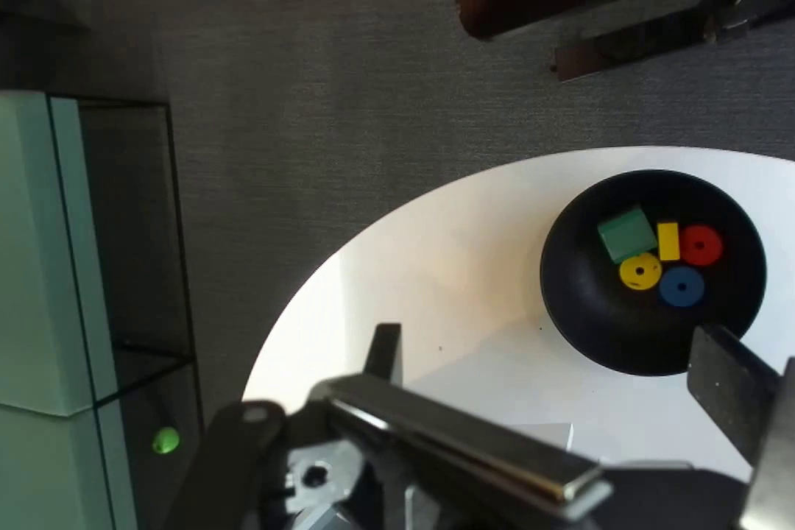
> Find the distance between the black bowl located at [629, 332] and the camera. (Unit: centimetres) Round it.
About 48 cm
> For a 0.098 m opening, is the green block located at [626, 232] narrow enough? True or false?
True
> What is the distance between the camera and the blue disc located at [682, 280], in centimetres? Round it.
About 47 cm
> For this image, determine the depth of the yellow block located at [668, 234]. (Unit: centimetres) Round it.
About 45 cm
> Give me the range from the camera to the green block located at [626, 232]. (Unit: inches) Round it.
About 18 in
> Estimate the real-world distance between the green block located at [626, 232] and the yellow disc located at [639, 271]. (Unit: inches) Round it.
About 2 in
